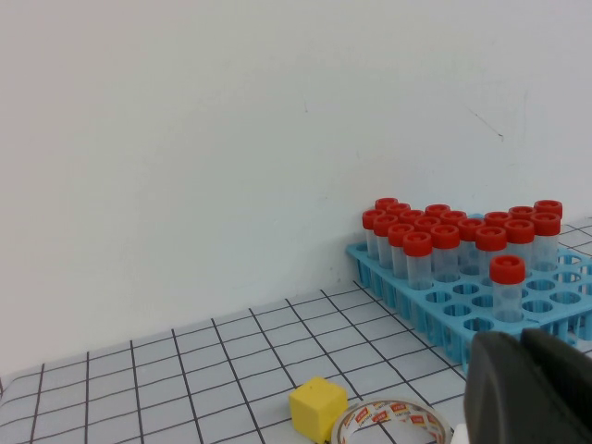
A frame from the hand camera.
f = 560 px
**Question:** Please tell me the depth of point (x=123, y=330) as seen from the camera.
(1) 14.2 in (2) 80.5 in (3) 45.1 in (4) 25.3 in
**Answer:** 4

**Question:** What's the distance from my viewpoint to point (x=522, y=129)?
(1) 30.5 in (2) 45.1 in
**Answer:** 1

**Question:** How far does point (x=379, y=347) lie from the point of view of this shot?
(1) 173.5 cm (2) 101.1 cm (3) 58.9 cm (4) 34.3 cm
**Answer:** 3

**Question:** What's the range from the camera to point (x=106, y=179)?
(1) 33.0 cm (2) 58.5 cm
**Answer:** 2

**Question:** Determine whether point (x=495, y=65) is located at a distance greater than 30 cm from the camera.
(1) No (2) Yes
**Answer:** 2

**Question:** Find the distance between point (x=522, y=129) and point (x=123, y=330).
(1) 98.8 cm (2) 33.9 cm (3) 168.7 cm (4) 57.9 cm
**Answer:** 4

